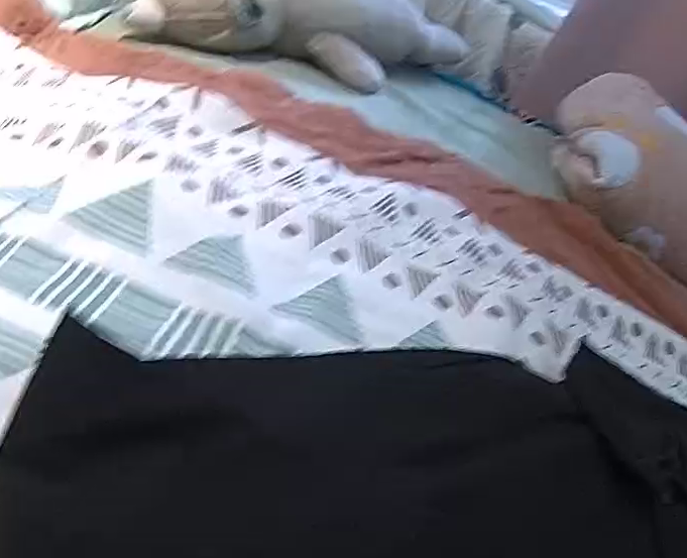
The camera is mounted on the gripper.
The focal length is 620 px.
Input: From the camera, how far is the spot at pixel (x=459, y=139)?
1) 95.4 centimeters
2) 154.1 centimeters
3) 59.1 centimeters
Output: 1)
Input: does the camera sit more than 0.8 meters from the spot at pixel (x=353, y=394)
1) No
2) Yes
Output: 1)
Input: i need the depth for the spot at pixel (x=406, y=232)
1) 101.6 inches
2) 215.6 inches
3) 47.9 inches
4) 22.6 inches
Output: 4)
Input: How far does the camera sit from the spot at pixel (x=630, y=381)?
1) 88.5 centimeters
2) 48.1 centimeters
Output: 2)
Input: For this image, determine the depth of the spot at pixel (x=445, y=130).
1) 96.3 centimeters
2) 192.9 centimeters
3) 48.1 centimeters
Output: 1)
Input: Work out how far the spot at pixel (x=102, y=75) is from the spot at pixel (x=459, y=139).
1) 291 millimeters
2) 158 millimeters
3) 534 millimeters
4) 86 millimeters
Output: 3)
